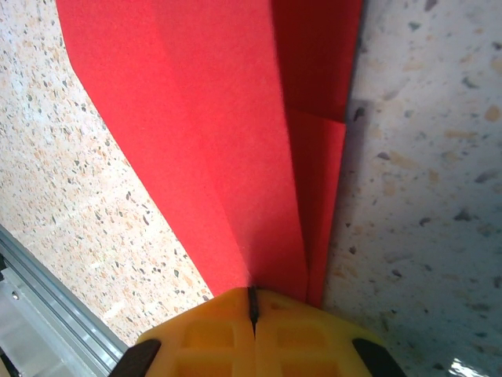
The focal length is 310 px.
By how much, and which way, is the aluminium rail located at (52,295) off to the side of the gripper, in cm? I'd say 16.7 centimeters left.
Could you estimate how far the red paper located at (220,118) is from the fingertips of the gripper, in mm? Approximately 57 millimeters.
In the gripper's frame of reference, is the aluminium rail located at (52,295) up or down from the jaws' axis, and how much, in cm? Go 11.6 centimeters down.
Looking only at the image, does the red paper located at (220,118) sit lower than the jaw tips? No.
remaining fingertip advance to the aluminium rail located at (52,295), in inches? 4.7 inches.
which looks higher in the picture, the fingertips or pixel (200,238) Pixel (200,238) is higher in the picture.
